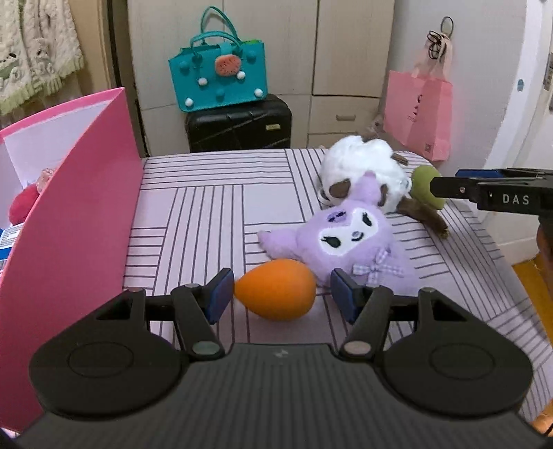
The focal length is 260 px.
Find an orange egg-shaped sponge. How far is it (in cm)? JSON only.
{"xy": [277, 290], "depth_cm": 14.1}
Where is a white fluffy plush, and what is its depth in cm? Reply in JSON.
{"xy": [348, 158], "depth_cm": 21.7}
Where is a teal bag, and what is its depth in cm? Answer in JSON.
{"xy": [225, 74], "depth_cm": 69.2}
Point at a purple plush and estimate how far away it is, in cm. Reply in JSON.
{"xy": [350, 236], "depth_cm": 17.5}
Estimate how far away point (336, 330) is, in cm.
16.0
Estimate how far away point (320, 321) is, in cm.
16.5
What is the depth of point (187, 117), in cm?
78.8
